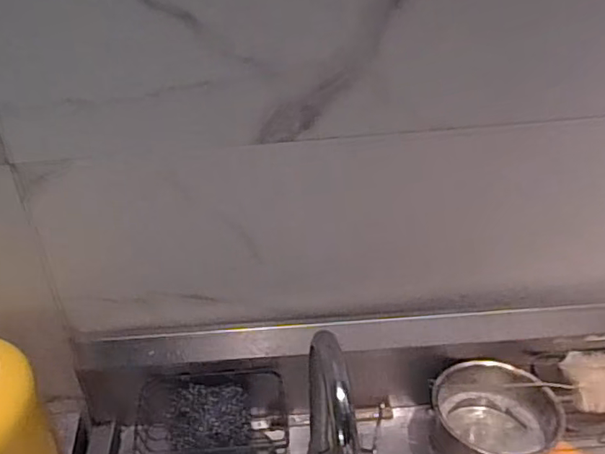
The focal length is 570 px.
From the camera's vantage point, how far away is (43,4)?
1.798 ft

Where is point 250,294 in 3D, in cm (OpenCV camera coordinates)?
(-7.1, 9.2, 75.4)

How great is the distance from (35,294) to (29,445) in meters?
0.19

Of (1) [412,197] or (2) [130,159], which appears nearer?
(2) [130,159]

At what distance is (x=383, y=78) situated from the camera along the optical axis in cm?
65.1

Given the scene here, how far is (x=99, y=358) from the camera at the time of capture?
2.531ft

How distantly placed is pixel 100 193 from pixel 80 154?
0.186ft

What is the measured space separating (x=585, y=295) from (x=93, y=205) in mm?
695

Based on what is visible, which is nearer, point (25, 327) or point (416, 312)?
point (25, 327)

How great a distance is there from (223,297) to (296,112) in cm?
26.8

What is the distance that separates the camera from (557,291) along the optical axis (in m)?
0.84

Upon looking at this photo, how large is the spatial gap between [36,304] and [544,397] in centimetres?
69.6

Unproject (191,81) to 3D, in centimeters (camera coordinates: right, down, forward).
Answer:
(-12.1, -15.7, 61.0)

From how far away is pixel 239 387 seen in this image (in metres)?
0.79

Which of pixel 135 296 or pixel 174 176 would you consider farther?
pixel 135 296

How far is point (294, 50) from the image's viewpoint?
61.9cm

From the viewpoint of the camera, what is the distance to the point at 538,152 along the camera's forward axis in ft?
2.57

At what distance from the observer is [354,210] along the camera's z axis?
2.483 feet

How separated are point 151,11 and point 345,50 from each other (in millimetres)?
206

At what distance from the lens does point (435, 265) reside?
813 mm

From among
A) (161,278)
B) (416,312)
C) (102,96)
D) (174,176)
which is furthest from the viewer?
(416,312)

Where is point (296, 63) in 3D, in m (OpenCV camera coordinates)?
(-0.009, -0.176, 0.624)

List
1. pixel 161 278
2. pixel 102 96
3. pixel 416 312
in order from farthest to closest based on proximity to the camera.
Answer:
1. pixel 416 312
2. pixel 161 278
3. pixel 102 96
